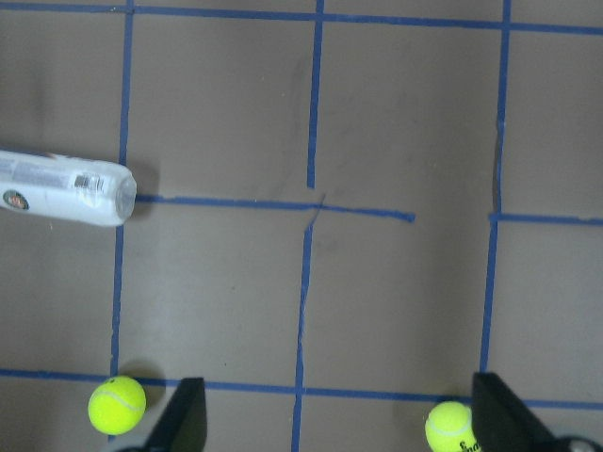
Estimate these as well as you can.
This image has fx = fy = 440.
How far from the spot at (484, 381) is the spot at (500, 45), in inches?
Looks like 21.0 in.

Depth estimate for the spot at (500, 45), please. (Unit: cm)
Approximately 55.0 cm.

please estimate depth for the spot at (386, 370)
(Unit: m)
Its depth is about 0.564 m.

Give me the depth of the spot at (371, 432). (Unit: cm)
The depth is 56.7 cm.

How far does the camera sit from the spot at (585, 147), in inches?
It's 21.7 in away.

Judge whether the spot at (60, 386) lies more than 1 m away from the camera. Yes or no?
No.

